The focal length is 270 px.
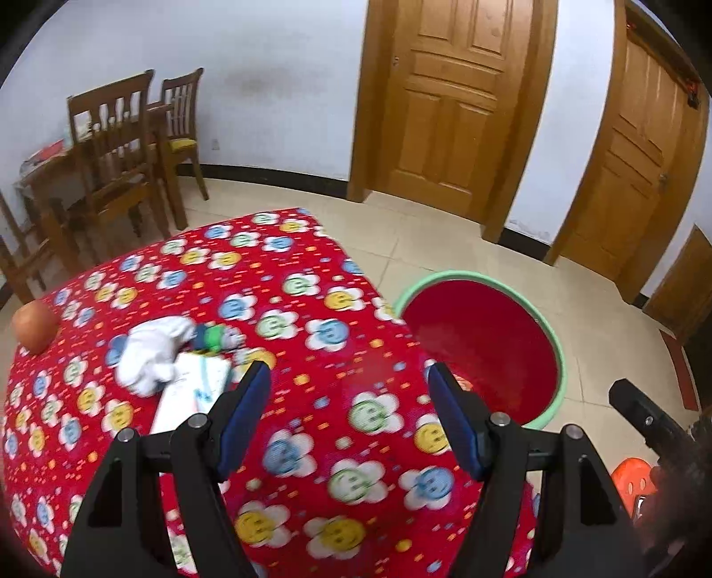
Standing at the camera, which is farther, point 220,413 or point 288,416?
point 288,416

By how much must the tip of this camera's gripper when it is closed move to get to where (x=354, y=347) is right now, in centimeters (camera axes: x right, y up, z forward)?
(0.1, -1.2, 10.9)

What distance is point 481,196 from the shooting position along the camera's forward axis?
5.094 ft

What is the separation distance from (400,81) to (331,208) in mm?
923

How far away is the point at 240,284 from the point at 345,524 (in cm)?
25.4

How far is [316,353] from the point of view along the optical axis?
0.761 ft

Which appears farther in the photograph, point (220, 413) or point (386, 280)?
point (386, 280)

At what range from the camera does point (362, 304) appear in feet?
0.91

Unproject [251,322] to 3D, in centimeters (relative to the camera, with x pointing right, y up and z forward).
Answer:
(-9.7, -2.7, 25.0)

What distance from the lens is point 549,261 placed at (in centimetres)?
141.1

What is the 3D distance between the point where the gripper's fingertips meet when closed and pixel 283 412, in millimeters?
98

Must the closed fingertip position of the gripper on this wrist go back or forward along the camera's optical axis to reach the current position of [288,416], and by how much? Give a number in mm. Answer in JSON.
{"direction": "forward", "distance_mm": 58}

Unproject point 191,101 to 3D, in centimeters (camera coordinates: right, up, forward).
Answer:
(-95.7, 114.3, 110.1)

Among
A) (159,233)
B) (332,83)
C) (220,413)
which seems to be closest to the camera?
(220,413)

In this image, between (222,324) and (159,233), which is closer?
(222,324)

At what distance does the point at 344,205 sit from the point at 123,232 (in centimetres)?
150.7

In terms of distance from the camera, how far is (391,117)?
1433mm

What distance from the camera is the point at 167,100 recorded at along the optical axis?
116.7cm

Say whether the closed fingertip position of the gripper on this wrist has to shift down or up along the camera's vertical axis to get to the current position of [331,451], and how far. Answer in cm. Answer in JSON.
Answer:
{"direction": "down", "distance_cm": 7.8}

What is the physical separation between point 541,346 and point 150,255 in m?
0.57

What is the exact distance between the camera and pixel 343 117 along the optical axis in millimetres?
1334

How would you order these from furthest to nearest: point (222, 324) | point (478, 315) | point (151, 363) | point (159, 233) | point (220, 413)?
point (159, 233), point (478, 315), point (222, 324), point (151, 363), point (220, 413)

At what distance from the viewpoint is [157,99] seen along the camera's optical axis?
1379mm

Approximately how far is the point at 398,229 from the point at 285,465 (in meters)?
1.44

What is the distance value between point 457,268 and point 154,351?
1.31 metres

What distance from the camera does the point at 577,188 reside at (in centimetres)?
106.5

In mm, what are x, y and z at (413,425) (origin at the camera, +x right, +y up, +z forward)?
(47, -102, 192)
